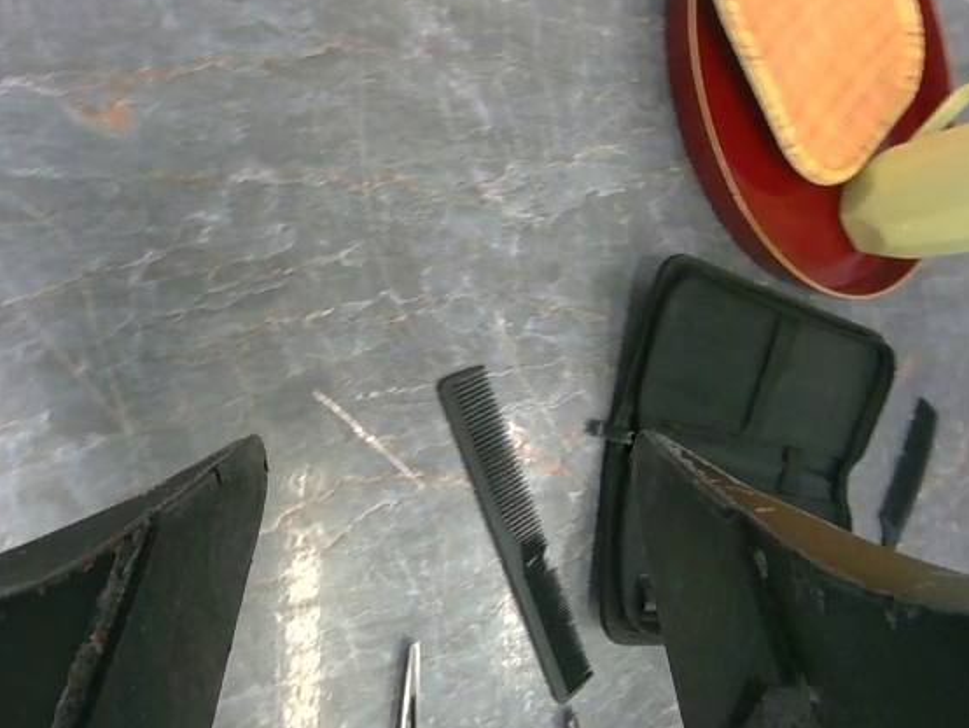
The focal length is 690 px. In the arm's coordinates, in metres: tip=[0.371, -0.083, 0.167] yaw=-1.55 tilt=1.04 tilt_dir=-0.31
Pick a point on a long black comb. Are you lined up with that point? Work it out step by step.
Long black comb: pixel (467, 398)
Going straight down, the gripper lands at: (270, 438)
Offset right in the picture ≈ 0.095 m
Offset up in the picture ≈ 0.017 m
Picture right, in the arm's axes = (cos(yaw), sin(yaw)) = (cos(-1.55), sin(-1.55)) = (0.021, -1.000)
Picture up, in the arm's axes = (-sin(yaw), cos(yaw)) = (1.000, 0.021)
Move = offset right × picture right + offset up × picture up = 0.095 × (0.021, -1.000) + 0.017 × (1.000, 0.021) = (0.019, -0.095) m
Goal = tip + move = (0.371, -0.083) + (0.019, -0.095) = (0.390, -0.178) m
Distance to move = √(0.019² + (-0.095)²) = 0.097 m
Lined up (within 0.02 m)? 0.097 ≥ 0.02, so no
